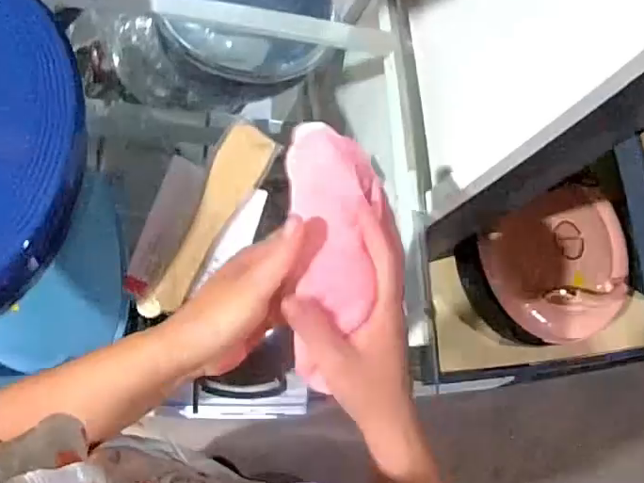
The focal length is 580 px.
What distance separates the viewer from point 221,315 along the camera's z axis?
1.133ft

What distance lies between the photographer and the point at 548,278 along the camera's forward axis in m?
0.884

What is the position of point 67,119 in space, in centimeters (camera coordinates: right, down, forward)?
(-20.5, -9.2, 42.6)

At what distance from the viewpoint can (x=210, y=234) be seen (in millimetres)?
530

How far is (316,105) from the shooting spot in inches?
42.82

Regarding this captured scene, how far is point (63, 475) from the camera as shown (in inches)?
8.65

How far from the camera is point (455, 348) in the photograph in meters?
0.968

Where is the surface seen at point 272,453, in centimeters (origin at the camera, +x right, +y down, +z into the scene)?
(-11.9, 51.1, 132.4)

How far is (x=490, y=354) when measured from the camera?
3.240 feet

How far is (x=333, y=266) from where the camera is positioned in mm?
354

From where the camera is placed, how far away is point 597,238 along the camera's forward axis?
3.082 feet

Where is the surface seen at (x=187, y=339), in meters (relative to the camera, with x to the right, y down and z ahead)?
(-0.082, 0.061, 0.347)
